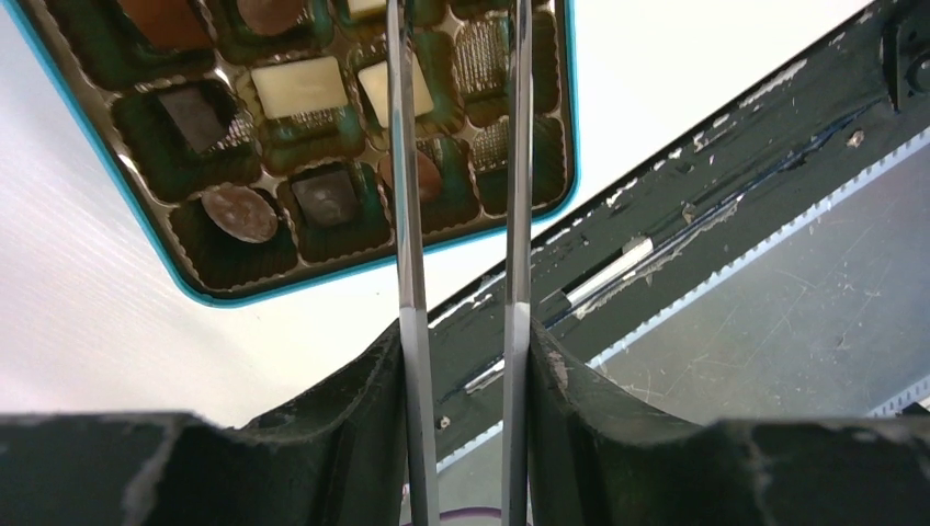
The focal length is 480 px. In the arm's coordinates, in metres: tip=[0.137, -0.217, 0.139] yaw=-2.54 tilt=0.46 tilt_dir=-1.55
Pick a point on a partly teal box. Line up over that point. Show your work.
Partly teal box: pixel (114, 77)
Where the gripper would land: (405, 186)
Gap right in the image ≈ -0.105 m
Gap up in the image ≈ 0.067 m
Image right, in the arm's axes = (cos(yaw), sin(yaw)) = (cos(-2.54), sin(-2.54)) = (-0.824, -0.566)
Image up, in the arm's axes = (-sin(yaw), cos(yaw)) = (0.566, -0.824)
Move = gap right × image right + gap up × image up = -0.105 × (-0.824, -0.566) + 0.067 × (0.566, -0.824) = (0.124, 0.004) m
Goal = tip + move = (0.137, -0.217) + (0.124, 0.004) = (0.261, -0.213) m
Distance to move = √(0.124² + 0.004²) = 0.124 m
Lined up to begin with (within 0.02 m)? 0.124 ≥ 0.02, so no
